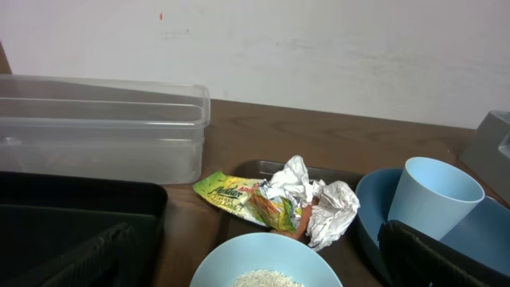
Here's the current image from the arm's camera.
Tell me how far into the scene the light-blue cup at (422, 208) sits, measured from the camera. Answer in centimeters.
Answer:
Around 26.6 cm.
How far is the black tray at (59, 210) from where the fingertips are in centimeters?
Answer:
Estimated at 29.6 cm.
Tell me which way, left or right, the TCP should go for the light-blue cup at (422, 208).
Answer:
It's right for the light-blue cup at (422, 208).
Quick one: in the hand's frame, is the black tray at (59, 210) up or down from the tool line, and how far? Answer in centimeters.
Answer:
The up/down move of the end effector in its own frame that lines it up with the black tray at (59, 210) is 12.1 cm down.
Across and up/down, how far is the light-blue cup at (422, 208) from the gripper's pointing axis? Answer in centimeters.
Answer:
It's 17.3 cm right and 10.5 cm down in the gripper's frame.
